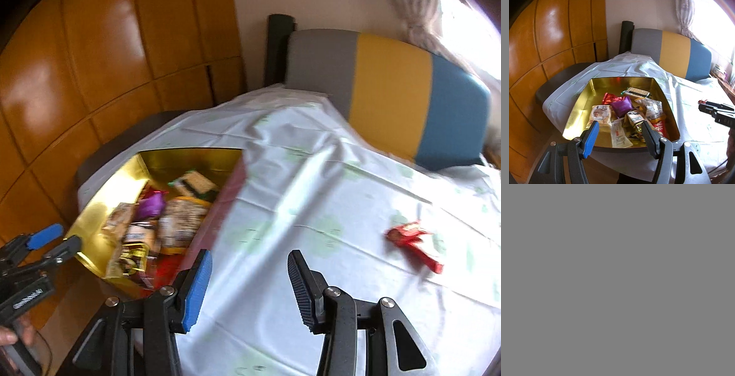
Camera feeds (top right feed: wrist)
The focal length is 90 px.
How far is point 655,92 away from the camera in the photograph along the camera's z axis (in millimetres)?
333

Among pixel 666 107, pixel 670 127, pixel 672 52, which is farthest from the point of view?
pixel 672 52

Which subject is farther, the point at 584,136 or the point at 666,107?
the point at 666,107

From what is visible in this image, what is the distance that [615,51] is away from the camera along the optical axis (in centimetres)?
135.1

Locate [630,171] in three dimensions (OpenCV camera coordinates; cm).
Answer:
(2.5, 16.9, 15.1)

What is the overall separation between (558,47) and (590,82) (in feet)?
2.094

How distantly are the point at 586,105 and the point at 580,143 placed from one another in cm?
25.2

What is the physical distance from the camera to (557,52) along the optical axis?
22.22 inches

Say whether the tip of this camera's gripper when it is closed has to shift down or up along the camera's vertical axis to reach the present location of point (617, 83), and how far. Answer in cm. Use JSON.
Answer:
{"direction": "up", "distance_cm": 10.0}

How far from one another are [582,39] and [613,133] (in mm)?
1065

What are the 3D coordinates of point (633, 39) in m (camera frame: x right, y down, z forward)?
(0.168, -0.754, 0.908)

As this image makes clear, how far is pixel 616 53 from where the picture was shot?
1.381m

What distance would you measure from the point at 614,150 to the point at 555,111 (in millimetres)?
290

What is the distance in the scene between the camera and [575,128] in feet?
0.746

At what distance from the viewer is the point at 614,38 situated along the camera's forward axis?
1.193 metres

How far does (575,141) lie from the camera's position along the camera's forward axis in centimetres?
6.9

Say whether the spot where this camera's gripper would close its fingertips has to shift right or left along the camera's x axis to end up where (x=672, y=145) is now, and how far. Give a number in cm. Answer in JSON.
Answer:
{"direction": "right", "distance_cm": 4.7}

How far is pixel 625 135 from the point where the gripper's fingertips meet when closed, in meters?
0.085

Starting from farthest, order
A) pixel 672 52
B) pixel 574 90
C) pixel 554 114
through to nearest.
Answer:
1. pixel 672 52
2. pixel 574 90
3. pixel 554 114

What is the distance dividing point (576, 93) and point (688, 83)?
0.639 metres

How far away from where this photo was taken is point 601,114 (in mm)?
246

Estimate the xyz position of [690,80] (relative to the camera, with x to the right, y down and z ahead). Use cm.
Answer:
(89.4, -23.3, 80.8)

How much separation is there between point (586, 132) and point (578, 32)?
1.073m

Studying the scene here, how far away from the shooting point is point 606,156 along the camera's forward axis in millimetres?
186

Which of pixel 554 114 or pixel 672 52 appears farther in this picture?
pixel 672 52

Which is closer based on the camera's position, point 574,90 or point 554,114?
point 554,114

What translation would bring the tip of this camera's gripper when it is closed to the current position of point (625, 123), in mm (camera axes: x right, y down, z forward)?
(15, 27, 80)
